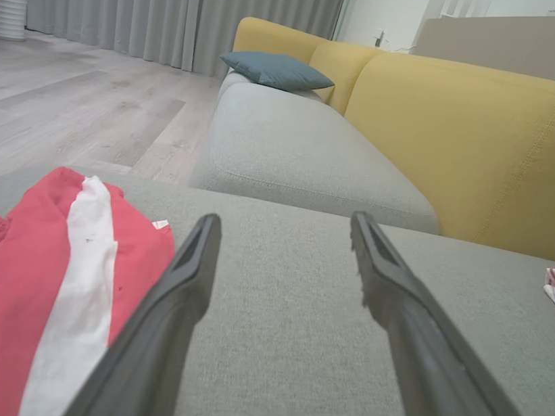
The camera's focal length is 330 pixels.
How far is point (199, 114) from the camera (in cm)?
213.7
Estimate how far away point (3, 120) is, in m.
1.306
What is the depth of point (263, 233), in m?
0.395
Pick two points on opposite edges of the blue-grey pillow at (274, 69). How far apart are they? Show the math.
Physical size ≈ 64.3 cm
Endpoints: (221, 56), (333, 84)
Size in pixels = sqrt((333 - 221)^2 + (84 - 56)^2) = 115 px
